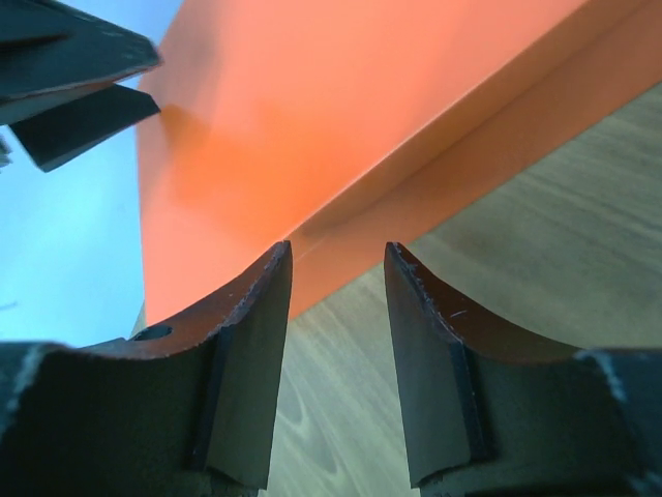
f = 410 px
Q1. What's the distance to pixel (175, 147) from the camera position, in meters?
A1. 0.246

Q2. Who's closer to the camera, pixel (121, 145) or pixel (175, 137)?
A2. pixel (175, 137)

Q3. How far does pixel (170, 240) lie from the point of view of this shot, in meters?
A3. 0.228

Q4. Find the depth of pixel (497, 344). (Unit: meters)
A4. 0.066

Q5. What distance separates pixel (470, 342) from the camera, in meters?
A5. 0.067

